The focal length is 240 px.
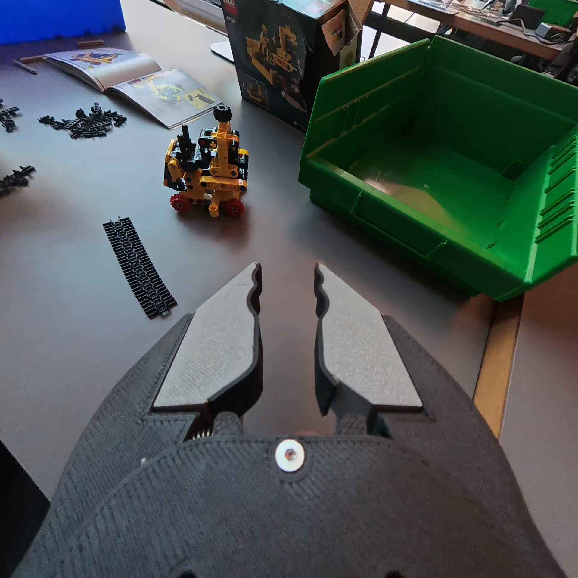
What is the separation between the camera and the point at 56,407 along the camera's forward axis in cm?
13.8

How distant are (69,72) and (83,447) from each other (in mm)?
493

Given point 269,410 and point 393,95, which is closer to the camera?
point 269,410

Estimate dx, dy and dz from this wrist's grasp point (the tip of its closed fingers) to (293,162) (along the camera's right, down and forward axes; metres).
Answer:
(0.006, -0.142, 0.147)

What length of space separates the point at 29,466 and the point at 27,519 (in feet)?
0.09

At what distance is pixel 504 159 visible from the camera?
0.34 m

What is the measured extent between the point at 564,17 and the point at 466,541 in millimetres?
2213

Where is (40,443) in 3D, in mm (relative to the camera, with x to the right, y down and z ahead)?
(-132, 82, 129)

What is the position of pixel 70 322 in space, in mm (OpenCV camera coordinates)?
(-147, 23, 164)

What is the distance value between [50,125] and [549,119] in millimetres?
590

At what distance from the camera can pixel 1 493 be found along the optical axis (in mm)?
125

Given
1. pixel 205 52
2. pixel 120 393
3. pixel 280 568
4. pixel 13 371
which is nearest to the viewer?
pixel 280 568

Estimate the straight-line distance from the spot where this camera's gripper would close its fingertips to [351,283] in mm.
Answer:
84

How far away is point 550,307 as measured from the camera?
198mm

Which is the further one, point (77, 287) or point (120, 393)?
point (77, 287)

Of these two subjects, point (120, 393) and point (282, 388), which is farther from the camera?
point (282, 388)

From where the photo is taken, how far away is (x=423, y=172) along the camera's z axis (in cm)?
32.7

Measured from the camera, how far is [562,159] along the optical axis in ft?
0.86

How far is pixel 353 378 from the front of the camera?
70 millimetres

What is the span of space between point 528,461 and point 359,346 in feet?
0.47

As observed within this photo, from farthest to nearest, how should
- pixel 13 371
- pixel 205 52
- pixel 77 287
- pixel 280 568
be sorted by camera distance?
pixel 205 52 > pixel 77 287 > pixel 13 371 > pixel 280 568

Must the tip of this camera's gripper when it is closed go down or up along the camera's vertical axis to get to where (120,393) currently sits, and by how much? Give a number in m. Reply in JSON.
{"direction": "down", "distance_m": 0.042}

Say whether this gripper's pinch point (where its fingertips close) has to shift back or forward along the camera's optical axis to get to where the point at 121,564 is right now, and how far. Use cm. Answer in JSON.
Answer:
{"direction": "back", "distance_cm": 11.6}

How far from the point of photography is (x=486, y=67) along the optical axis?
0.993 feet

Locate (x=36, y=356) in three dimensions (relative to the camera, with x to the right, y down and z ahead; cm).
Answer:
(-15.6, 4.2, 15.0)

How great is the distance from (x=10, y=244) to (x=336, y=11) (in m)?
0.35

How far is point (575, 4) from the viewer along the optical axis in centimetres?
114.4
